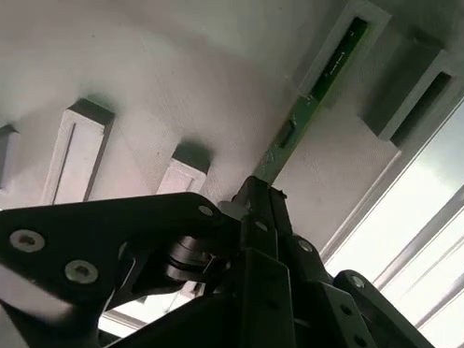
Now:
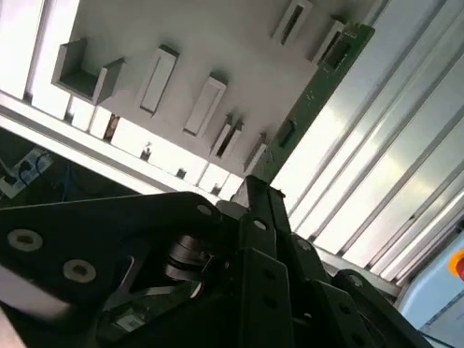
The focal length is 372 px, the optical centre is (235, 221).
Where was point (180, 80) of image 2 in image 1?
[121, 161]
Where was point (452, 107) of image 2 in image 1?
out of view
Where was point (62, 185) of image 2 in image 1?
hidden
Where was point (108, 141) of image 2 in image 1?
hidden
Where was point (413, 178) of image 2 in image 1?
out of view
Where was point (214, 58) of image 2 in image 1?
[181, 121]
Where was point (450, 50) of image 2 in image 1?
out of view
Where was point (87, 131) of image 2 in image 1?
out of view
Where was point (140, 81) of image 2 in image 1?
[49, 163]
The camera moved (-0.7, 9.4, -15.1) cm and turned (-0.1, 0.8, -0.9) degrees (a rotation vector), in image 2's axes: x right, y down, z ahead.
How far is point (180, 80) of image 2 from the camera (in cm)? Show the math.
Same point in image 1: (121, 161)
Lens distortion: small
With the camera's turn undone = (121, 161) rotated by (0.1, -0.8, 0.9) degrees = (116, 158)
Shift in y = 158 - 80 = 78 px
Pixels from centre = 158 - 221 = -63 px
Depth = (focal length * move down - pixels from centre * move ahead) / shift = (372 * 9.4 - (-63) * (-15.1)) / 78 = (3496.8 - 951.3) / 78 = 2545.5 / 78 = 32.6 cm
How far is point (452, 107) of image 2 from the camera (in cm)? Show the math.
Same point in image 1: out of view, so can't triangulate
Depth ≈ 33.3 cm
